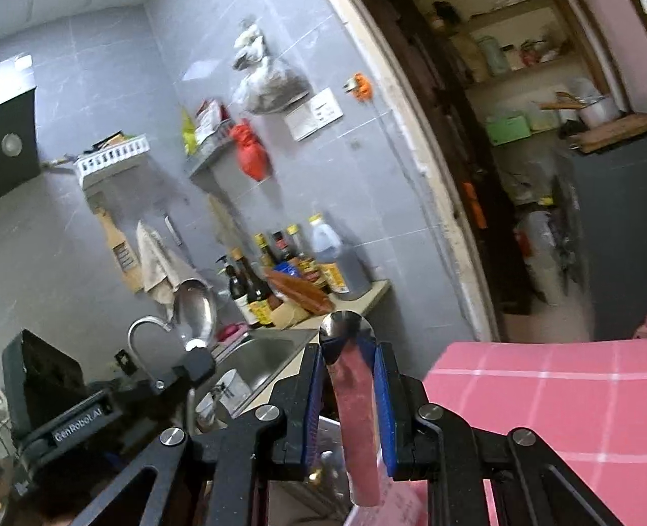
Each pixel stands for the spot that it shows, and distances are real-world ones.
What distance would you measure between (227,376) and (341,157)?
2.281 feet

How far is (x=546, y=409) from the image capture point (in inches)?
10.75

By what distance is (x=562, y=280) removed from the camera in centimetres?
131.6

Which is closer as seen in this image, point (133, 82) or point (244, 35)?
point (244, 35)

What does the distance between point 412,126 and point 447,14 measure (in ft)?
4.622

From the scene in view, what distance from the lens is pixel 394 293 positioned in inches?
35.34

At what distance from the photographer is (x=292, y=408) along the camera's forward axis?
0.273 ft

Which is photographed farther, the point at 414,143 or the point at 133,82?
the point at 133,82

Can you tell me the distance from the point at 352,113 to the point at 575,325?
145.5cm

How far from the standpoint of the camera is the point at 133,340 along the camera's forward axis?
0.720 m

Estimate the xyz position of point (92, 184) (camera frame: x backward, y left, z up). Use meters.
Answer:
(-0.779, 0.740, 0.254)

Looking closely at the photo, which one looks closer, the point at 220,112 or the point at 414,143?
the point at 414,143

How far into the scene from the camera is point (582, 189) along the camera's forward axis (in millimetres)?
707

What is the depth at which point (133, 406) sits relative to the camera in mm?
131

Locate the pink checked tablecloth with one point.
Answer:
(596, 419)

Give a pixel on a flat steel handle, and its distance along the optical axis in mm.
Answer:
(354,398), 116 mm

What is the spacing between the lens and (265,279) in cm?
98.9

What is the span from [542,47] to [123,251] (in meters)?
2.182

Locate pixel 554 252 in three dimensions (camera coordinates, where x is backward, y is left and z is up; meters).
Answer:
(-1.275, -1.157, 0.062)
